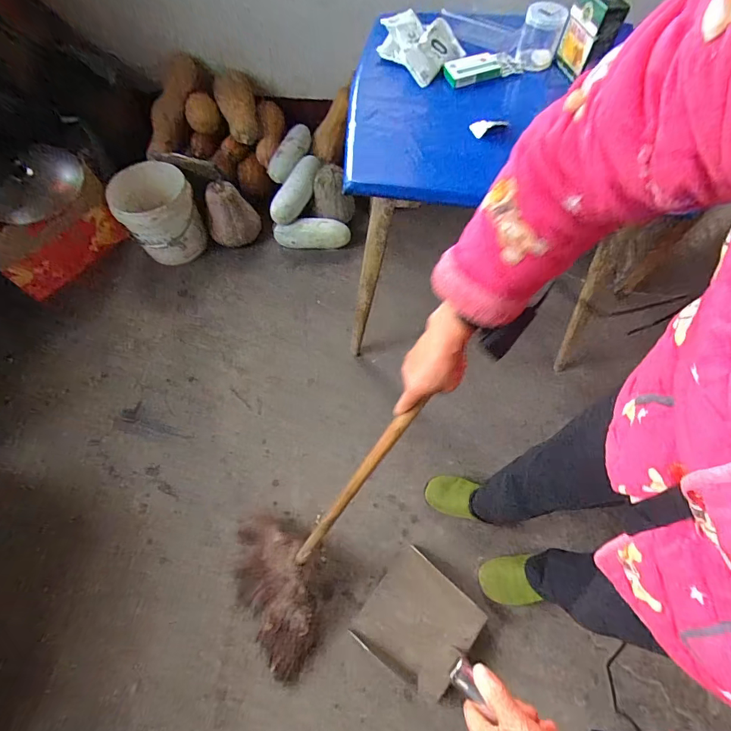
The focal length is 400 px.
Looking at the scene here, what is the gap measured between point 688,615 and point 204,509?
1.183 meters

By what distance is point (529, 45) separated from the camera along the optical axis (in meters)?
1.033

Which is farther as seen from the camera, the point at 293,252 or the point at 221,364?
the point at 293,252

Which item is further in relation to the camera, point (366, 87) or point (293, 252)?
point (293, 252)

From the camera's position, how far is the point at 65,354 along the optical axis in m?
1.497

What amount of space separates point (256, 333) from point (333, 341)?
11.63 inches

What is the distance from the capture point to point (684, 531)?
14.25 inches

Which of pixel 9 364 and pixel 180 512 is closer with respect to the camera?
pixel 180 512

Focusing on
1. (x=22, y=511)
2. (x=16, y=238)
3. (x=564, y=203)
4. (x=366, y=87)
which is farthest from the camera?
(x=16, y=238)

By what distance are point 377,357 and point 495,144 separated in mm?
784

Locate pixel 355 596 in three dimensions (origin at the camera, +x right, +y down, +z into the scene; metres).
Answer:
(-0.028, 0.622, 1.082)

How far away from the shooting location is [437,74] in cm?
102.6

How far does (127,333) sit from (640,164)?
1.613m

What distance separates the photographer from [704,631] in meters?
0.377

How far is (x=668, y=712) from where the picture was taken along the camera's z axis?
0.966m

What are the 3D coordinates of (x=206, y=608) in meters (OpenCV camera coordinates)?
(-0.435, 0.665, 1.103)

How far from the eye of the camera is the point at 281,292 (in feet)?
5.274

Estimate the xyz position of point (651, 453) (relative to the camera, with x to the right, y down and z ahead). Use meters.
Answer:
(0.278, 0.085, 0.392)

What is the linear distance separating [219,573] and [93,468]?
1.749 ft

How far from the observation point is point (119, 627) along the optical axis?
3.513 feet

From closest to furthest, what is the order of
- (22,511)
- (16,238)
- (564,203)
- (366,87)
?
(564,203), (366,87), (22,511), (16,238)

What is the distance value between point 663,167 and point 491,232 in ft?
0.461

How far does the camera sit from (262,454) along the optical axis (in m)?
1.300
